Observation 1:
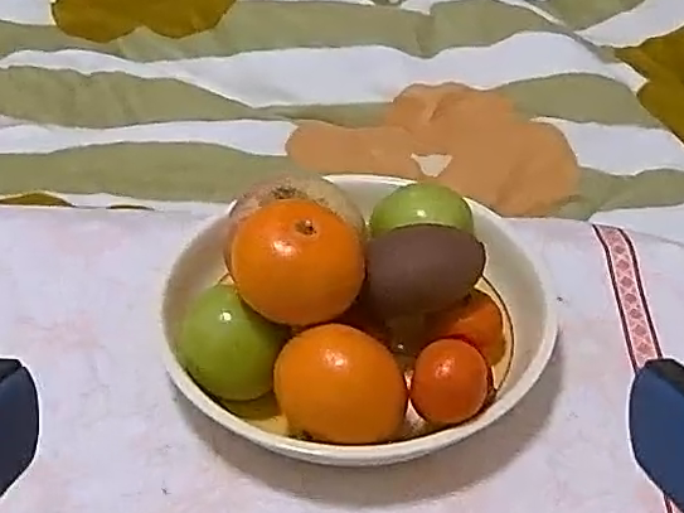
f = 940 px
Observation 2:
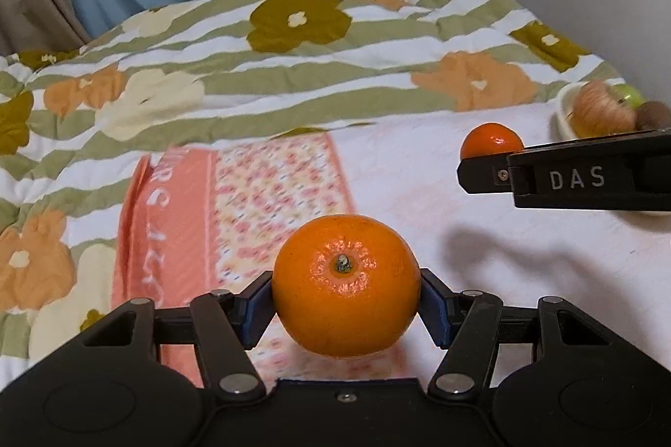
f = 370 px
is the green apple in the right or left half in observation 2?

right

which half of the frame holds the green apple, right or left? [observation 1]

left

